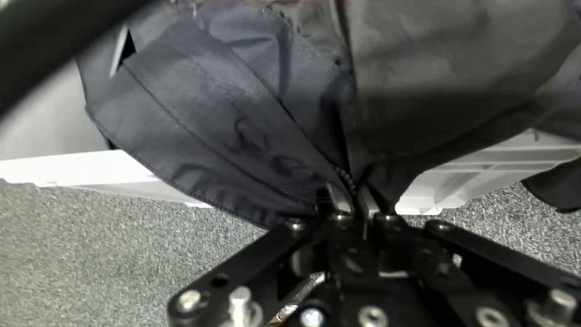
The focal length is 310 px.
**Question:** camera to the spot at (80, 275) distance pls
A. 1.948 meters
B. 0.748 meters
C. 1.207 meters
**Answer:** C.

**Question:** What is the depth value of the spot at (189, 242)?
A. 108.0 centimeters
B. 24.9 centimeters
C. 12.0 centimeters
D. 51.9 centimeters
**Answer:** A.

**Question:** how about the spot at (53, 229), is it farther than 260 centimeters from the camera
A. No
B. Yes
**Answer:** A.

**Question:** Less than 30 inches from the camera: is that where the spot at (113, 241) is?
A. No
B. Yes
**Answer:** A.

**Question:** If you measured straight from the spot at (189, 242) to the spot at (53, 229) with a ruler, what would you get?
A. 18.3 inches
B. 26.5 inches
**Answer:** B.

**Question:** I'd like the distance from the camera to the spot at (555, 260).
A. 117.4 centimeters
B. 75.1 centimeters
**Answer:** B.

